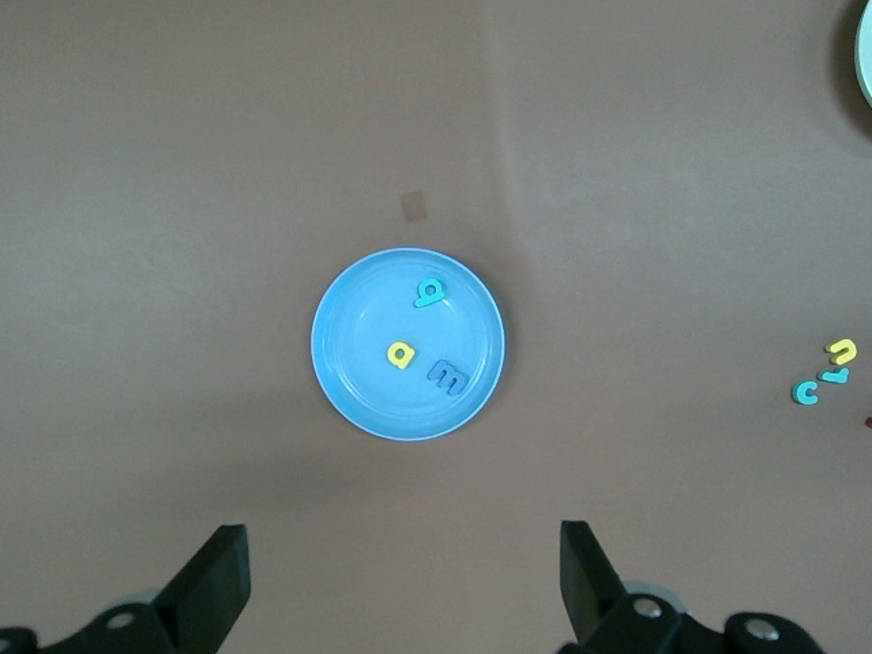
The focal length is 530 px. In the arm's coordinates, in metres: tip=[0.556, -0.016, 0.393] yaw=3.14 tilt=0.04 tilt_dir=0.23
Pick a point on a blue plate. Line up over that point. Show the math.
Blue plate: pixel (406, 330)
Going straight down, the gripper lands at: (444, 356)
Gap right in the picture ≈ -0.038 m
Gap up in the picture ≈ 0.028 m
Picture right, in the arm's axes = (cos(yaw), sin(yaw)) = (cos(3.14), sin(3.14)) = (-1.000, 0.002)
Picture up, in the arm's axes = (-sin(yaw), cos(yaw)) = (-0.002, -1.000)
Move = gap right × picture right + gap up × picture up = -0.038 × (-1.000, 0.002) + 0.028 × (-0.002, -1.000) = (0.038, -0.028) m
New position = tip + move = (0.556, -0.016) + (0.038, -0.028) = (0.594, -0.044) m
Length of the move = √(0.038² + (-0.028)²) = 0.047 m
Lined up before the move (within 0.02 m)? 0.047 ≥ 0.02, so no
